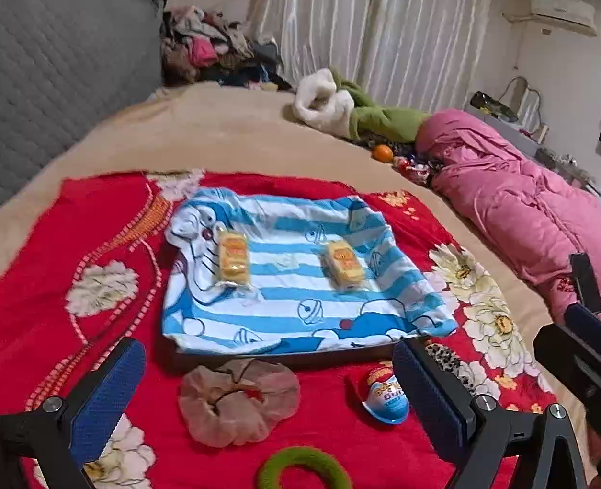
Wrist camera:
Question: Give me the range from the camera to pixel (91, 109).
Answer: It's 74.2 centimetres away.

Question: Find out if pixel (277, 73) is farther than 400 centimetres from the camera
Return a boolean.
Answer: False

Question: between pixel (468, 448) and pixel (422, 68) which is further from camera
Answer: Pixel (422, 68) is farther.

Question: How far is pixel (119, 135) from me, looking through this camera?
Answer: The depth is 71.6 centimetres.

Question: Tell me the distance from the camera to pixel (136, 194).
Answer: About 47.3 centimetres from the camera.

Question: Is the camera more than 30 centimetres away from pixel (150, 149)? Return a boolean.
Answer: True

